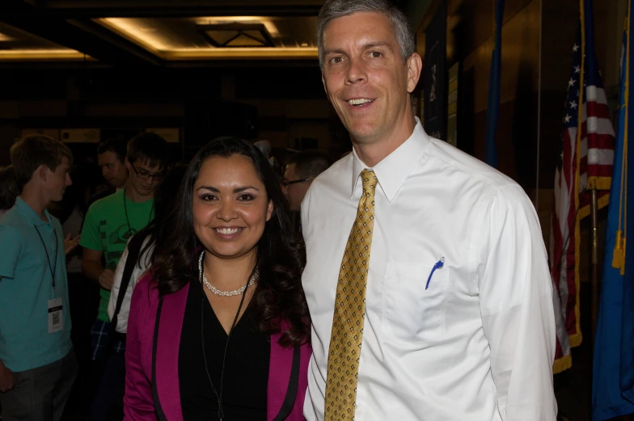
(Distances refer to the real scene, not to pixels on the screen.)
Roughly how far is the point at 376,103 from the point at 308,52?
391 inches

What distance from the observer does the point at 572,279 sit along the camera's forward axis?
233cm

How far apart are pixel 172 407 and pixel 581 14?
199 centimetres

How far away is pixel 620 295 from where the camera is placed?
1.82m

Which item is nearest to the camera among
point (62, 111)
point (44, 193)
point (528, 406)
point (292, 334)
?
point (528, 406)

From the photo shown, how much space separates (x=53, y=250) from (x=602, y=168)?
2.63m

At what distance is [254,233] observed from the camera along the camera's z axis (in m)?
1.82

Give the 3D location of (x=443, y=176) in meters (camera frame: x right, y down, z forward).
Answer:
(0.32, -0.08, 1.44)

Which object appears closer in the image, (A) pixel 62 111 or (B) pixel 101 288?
(B) pixel 101 288

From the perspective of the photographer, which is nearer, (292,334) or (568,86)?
(292,334)

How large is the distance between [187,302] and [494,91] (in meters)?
1.81

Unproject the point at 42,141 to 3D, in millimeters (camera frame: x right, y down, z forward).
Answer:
(-1490, -377, 3129)

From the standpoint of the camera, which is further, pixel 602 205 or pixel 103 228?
pixel 103 228

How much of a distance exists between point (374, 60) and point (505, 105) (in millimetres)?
1742

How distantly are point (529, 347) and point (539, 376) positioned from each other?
71mm

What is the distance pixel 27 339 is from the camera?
2.82m

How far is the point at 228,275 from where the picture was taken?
74.7 inches

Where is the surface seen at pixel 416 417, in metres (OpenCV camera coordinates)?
(0.24, 0.50, 1.39)

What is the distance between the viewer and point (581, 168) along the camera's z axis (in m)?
2.26

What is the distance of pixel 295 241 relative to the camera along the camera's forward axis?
1974 mm

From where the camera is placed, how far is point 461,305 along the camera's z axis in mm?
1361

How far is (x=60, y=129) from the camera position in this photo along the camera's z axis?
12.8 meters

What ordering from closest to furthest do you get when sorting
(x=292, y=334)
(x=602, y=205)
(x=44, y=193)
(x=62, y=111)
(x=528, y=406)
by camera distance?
(x=528, y=406), (x=292, y=334), (x=602, y=205), (x=44, y=193), (x=62, y=111)
